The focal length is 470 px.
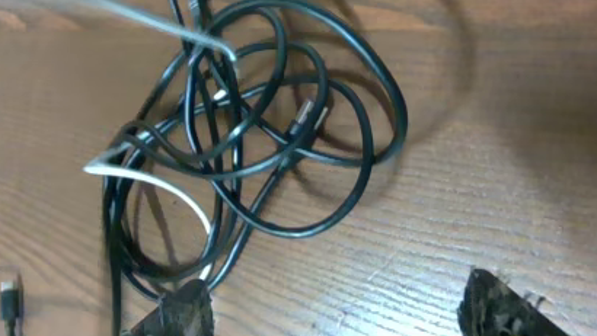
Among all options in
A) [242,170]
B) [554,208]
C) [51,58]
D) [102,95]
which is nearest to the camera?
[554,208]

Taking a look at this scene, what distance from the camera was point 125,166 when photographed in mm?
292

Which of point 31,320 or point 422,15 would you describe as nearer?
point 422,15

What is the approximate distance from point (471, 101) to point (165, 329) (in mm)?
158

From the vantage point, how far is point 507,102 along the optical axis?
0.19 metres

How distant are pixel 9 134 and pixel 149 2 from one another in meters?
0.17

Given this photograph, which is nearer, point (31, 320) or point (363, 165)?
point (363, 165)

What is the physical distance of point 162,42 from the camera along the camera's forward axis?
0.989 feet

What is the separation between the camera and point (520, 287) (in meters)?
0.18

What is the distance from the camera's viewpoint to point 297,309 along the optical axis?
228mm

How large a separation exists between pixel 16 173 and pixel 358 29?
29.3 centimetres

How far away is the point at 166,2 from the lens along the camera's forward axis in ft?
1.00

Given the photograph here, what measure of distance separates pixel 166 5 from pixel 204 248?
0.16 meters

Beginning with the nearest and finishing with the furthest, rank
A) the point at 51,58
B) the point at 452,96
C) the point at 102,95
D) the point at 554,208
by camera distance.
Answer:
the point at 554,208 → the point at 452,96 → the point at 102,95 → the point at 51,58

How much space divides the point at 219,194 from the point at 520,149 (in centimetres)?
14.2

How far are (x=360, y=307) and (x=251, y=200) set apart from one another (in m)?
0.08

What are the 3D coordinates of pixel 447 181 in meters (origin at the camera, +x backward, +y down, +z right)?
(-0.196, 0.005, 0.063)

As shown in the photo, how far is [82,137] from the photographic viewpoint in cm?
33.3

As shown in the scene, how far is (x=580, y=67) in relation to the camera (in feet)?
0.57

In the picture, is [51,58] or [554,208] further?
[51,58]

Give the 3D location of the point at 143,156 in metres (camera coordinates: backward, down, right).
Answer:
(-0.291, -0.007, -0.093)

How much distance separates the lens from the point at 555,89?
0.18 meters

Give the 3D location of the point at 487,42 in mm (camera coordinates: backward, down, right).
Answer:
(-193, -53, 80)
